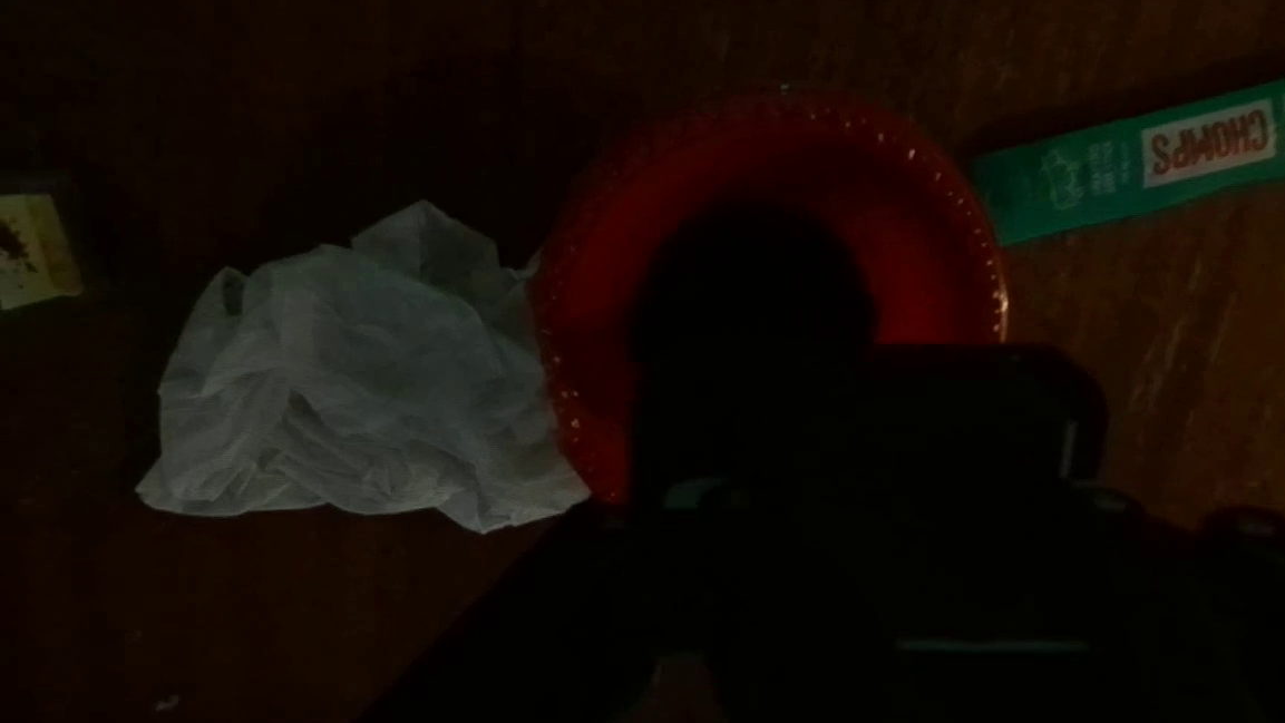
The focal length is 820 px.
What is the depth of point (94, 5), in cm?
25.3
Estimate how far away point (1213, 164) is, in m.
0.279
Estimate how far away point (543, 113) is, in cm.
27.2
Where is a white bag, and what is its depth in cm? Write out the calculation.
Pixel: (353, 383)
Edges: (361, 512), (378, 223)
Span in pixels = √((378 - 361)² + (512 - 223)²) = 289 px
Actual span ≈ 10.4 cm
Depth = focal length · actual span / span in pixels = 820 · 10.4 / 289 = 29.5 cm
